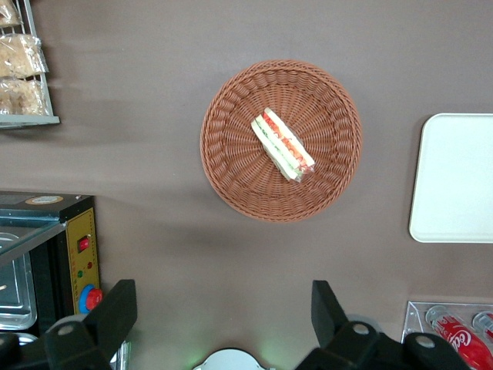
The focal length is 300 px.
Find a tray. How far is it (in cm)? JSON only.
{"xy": [454, 176], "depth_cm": 60.4}
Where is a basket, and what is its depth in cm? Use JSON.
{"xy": [231, 161], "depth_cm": 59.5}
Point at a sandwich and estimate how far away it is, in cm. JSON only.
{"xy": [283, 146], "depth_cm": 50.4}
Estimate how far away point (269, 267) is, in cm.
65.8
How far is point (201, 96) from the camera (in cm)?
58.1
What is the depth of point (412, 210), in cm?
61.8
